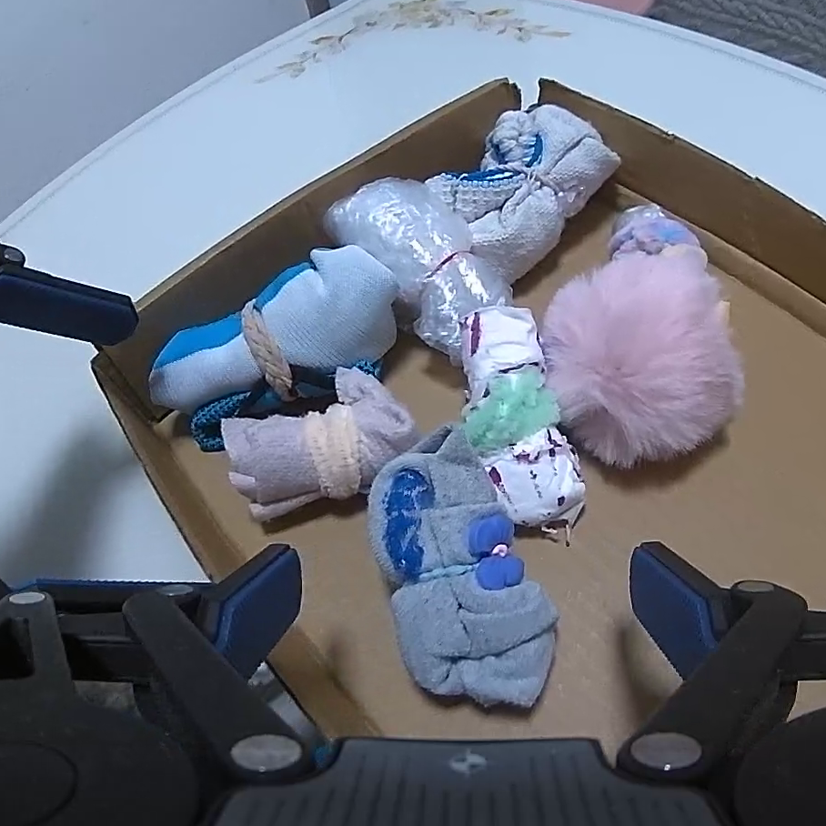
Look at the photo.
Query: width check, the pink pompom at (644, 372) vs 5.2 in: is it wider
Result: No
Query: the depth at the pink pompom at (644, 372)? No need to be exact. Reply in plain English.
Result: Close to 8 in.
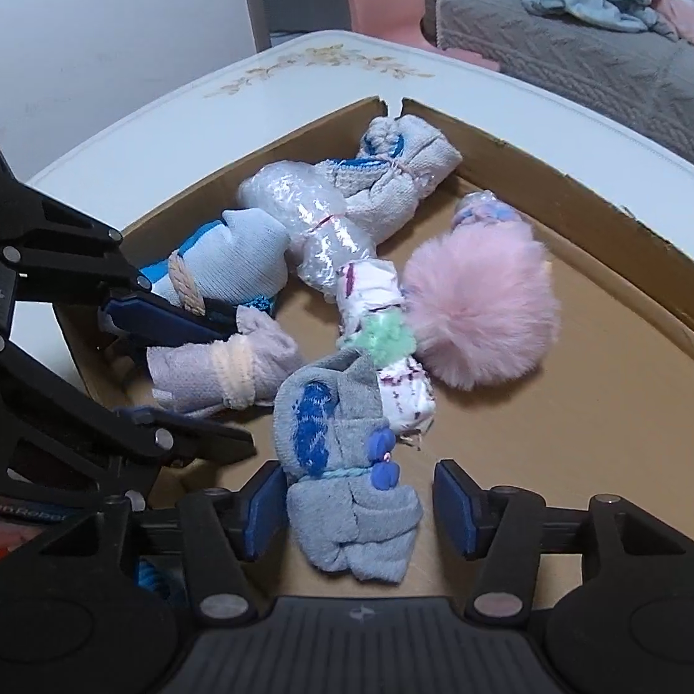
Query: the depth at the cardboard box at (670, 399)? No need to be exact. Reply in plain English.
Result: Close to 7 in.
